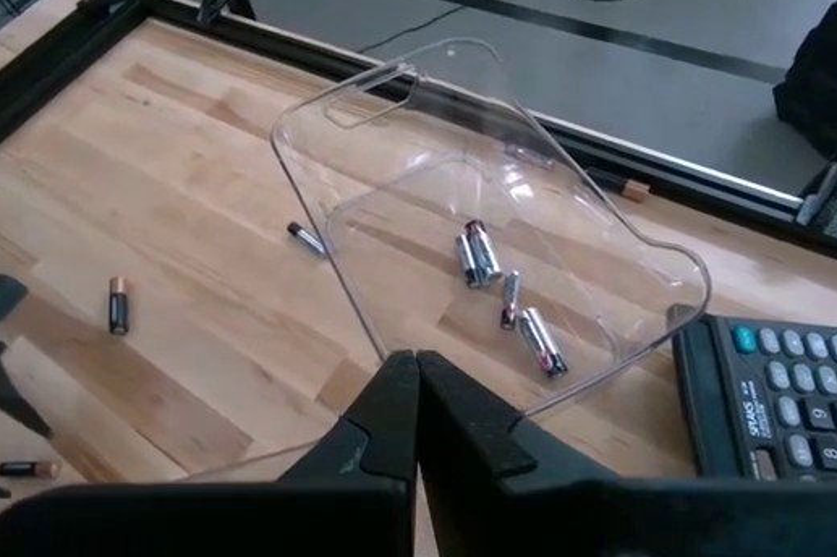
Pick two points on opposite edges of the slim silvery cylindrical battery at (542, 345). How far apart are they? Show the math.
True size ≈ 5.0 cm
Opposite edges: (523, 311), (559, 374)
Size in the image = √((559 − 523)² + (374 − 311)²) = 73 px
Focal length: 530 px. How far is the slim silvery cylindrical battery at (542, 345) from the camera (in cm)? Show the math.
Distance from the camera = focal length × true size / size in the image = 530 × 5.0 / 73 = 36.3 cm
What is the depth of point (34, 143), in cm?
56.9
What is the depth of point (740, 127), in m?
1.60
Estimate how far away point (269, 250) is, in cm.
44.7
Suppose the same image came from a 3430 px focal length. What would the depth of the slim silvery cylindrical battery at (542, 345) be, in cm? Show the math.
Distance from the camera = focal length × true size / size in the image = 3430 × 5.0 / 73 = 234.9 cm
